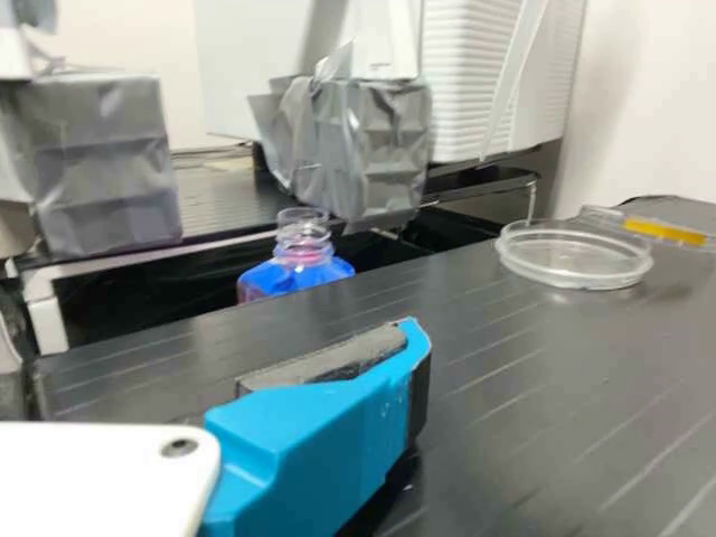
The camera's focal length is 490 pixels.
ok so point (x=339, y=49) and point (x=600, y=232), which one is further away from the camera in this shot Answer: point (x=339, y=49)
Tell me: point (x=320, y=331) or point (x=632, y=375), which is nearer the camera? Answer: point (x=632, y=375)
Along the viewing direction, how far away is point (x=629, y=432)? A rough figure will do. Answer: 0.17 meters
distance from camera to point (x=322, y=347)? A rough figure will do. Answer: 0.22 meters
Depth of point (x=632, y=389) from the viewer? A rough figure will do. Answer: 0.19 meters
